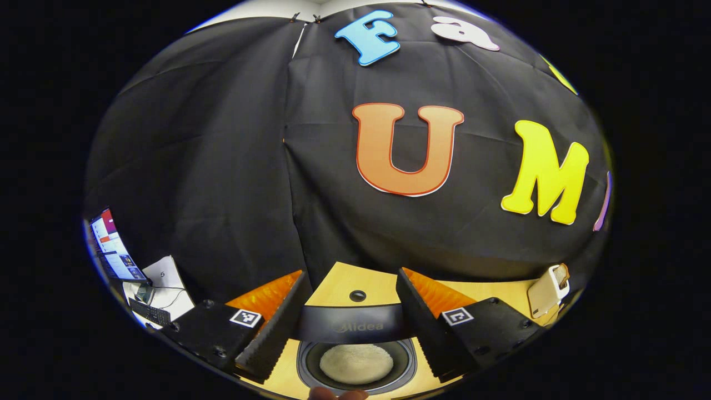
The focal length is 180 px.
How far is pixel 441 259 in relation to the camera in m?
0.48

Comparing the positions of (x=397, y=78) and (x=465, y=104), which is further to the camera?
(x=397, y=78)

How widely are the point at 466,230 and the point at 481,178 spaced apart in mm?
169

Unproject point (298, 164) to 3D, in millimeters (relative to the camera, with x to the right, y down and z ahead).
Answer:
(-201, -153, 598)

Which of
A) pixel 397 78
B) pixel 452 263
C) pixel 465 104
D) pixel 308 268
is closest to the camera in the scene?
pixel 465 104

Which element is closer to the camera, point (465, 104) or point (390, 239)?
point (465, 104)

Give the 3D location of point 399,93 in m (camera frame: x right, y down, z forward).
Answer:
(0.127, -0.352, 0.403)

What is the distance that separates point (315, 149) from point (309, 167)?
74mm

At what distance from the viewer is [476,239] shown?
402 mm

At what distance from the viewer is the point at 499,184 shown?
33.6 centimetres

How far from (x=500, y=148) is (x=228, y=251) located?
3.186 feet

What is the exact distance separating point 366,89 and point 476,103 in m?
0.33

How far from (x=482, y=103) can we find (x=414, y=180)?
32.2 cm

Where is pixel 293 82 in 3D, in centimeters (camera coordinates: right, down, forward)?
(-23.6, -52.5, 50.1)

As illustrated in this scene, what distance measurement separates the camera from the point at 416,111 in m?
0.40

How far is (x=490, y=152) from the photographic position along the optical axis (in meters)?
0.33

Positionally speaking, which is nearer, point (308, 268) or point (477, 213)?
point (477, 213)

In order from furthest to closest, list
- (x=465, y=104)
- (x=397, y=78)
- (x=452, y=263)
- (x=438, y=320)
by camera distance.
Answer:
(x=452, y=263), (x=397, y=78), (x=465, y=104), (x=438, y=320)

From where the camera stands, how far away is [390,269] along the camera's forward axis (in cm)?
58.9

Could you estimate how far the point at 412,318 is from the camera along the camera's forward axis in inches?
3.57

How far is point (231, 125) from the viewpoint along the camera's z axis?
17.08 inches

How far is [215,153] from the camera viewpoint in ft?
1.41

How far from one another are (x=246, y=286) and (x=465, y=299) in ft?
2.88
